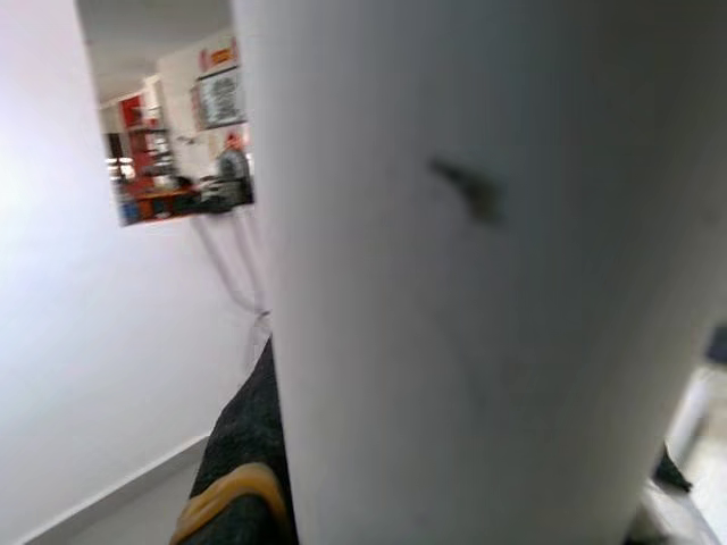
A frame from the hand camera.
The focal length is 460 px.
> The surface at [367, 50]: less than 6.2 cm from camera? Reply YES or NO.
YES
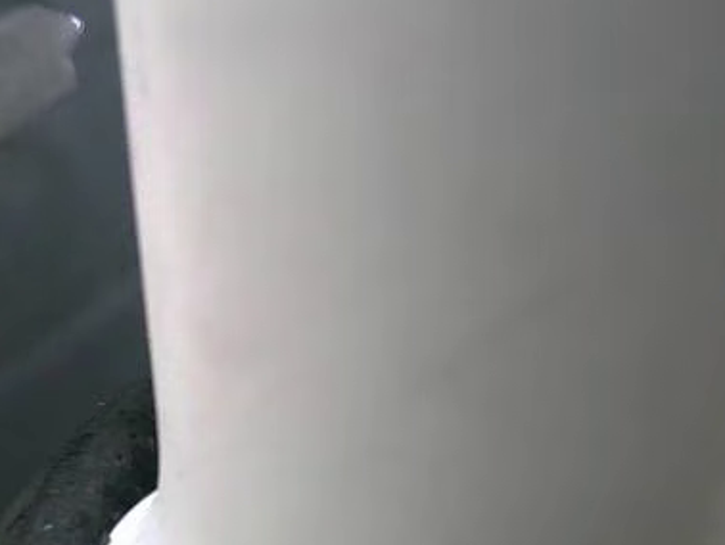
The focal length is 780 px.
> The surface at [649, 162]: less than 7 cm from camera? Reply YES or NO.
YES
